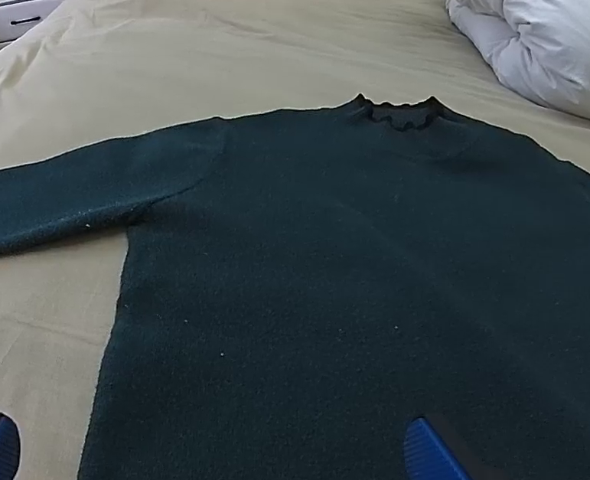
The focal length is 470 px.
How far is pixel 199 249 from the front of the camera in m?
0.33

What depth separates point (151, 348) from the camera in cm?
26.8

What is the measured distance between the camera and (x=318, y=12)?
0.92 meters

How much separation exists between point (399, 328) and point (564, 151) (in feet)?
1.42

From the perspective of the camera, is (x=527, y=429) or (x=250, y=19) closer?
(x=527, y=429)

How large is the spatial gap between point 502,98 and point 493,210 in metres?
0.36

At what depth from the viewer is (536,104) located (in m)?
0.66

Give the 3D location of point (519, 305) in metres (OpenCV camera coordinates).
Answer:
(0.173, 0.045, 0.330)

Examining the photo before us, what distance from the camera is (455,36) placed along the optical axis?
36.52 inches

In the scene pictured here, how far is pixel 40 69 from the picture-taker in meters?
0.62

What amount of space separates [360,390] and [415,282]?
3.95 inches

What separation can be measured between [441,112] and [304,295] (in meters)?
0.33

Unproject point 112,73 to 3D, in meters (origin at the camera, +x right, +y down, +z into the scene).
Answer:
(-0.248, -0.240, 0.600)

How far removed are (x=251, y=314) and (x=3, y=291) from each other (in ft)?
0.60

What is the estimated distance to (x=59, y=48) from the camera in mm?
694

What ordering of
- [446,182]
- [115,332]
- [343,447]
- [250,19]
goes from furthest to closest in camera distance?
[250,19]
[446,182]
[115,332]
[343,447]

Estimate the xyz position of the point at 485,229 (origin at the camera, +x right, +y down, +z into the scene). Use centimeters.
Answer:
(16.6, -1.1, 38.5)

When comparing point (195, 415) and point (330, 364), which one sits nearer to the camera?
point (195, 415)

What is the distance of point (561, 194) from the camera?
441mm

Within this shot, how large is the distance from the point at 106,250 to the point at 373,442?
23.4cm

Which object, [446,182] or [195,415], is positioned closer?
[195,415]

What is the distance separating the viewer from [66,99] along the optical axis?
20.93 inches

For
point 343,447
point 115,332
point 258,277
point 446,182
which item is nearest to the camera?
point 343,447
